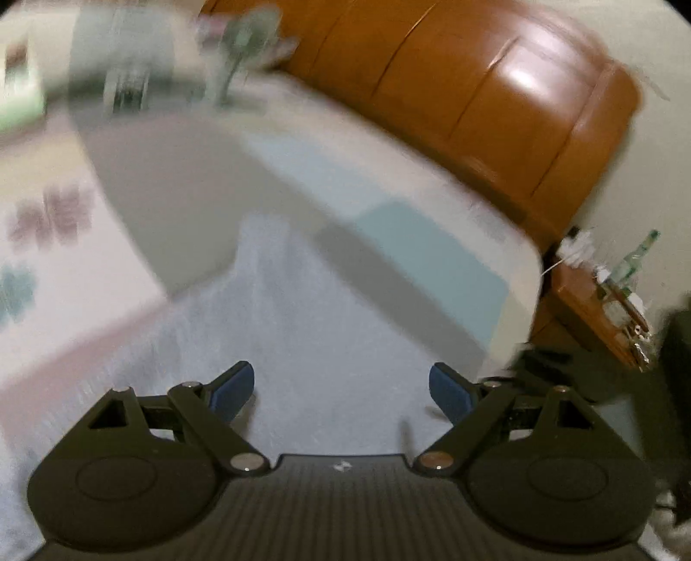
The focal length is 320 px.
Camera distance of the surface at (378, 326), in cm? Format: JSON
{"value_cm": 28.0}
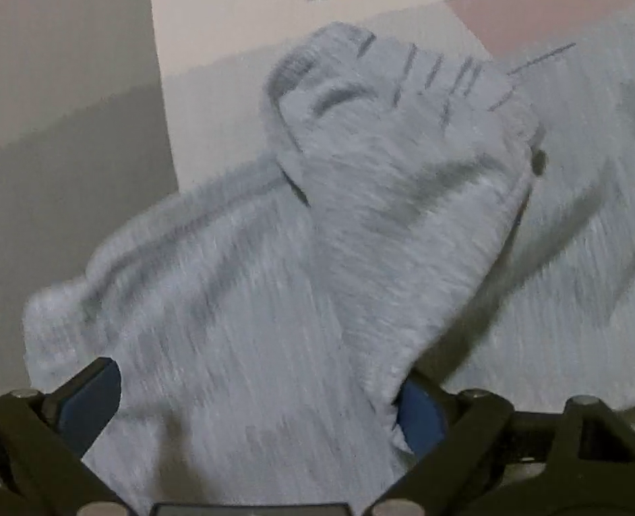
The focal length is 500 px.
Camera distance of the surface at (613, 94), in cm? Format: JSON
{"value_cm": 20.6}
